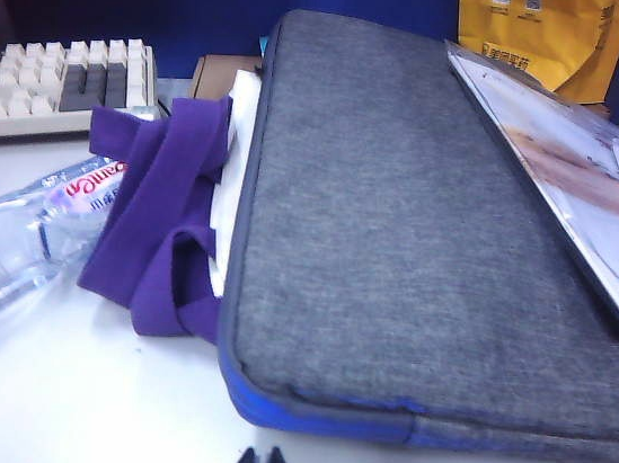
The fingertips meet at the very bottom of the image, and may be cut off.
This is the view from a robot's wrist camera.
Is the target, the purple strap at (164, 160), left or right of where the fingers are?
left

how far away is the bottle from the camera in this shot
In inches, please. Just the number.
11.9

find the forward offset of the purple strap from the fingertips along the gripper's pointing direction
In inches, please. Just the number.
8.9

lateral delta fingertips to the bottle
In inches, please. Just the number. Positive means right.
-6.6

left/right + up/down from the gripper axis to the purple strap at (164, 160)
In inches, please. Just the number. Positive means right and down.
-3.3, 1.3

